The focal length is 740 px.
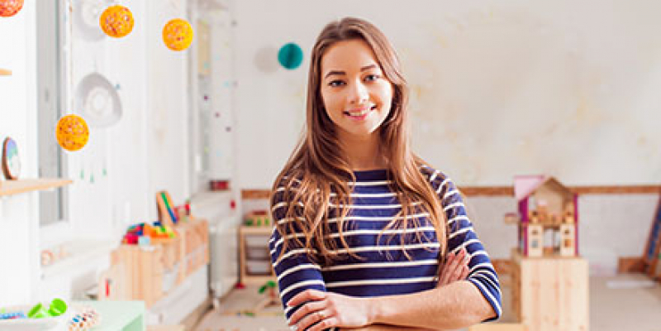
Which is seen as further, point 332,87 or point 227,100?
point 227,100

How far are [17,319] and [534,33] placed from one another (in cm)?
486

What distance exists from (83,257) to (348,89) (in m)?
2.10

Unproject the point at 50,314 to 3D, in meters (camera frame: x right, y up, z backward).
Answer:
(-0.77, -0.41, -2.03)

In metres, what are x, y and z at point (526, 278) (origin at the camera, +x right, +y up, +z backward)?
(1.11, -0.64, -4.17)

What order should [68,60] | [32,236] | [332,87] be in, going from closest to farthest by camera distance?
[332,87], [32,236], [68,60]

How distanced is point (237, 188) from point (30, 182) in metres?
3.65

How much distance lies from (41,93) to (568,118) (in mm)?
4189

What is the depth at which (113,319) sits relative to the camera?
237 cm

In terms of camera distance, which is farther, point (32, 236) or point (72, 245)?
point (72, 245)

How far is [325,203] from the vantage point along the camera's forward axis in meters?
1.36

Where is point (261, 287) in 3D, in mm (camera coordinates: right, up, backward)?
(-503, -888, -5371)

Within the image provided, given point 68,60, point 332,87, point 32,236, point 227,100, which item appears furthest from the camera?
point 227,100

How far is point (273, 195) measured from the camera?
1.40m

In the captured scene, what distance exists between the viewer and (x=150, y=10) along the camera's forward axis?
3926mm

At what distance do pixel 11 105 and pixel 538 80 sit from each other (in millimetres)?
4440

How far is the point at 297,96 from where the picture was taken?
6.04 m

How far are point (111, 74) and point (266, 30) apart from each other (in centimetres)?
247

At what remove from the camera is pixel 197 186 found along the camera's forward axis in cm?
545

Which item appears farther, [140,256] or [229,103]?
[229,103]

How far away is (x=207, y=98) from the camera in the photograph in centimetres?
555

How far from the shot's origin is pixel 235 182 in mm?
5977

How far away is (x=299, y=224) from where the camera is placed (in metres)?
1.36
